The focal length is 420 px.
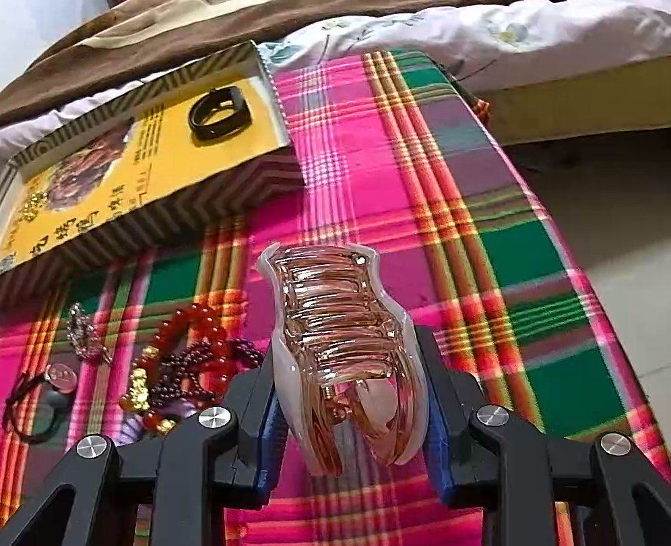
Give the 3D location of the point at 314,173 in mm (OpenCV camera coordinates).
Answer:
(-14, -66, 272)

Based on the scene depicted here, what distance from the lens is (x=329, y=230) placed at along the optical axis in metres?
0.237

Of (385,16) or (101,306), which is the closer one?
(101,306)

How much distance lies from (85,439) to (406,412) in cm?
6.9

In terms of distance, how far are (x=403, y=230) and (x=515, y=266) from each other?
0.065m

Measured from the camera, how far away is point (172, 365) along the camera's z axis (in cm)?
19.4

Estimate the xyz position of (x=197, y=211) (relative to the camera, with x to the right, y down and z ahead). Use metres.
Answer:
(-0.088, -0.037, 0.251)

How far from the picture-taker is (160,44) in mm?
715

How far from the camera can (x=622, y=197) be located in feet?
2.637

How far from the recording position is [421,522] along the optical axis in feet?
0.442

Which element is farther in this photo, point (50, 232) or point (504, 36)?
point (504, 36)

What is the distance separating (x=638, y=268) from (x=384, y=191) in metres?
0.751

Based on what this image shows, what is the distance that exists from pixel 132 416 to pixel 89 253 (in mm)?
125

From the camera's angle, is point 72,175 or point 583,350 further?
point 72,175

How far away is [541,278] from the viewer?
187 millimetres

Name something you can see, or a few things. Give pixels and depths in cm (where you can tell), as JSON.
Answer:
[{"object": "black cord bracelet", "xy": [38, 402]}, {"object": "plaid cloth", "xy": [486, 267], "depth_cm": 19.8}]

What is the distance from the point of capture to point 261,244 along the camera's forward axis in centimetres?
24.2

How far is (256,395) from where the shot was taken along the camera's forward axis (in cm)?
9.2
